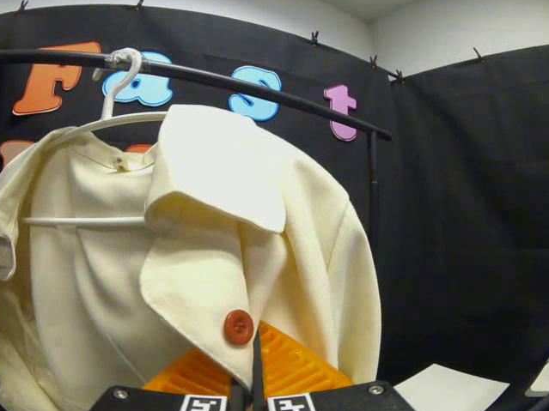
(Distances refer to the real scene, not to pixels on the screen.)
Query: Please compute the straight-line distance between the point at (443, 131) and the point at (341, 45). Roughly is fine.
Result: 1.5 metres
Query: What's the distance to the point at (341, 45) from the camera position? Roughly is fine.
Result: 2.0 metres
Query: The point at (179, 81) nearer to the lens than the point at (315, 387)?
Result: no
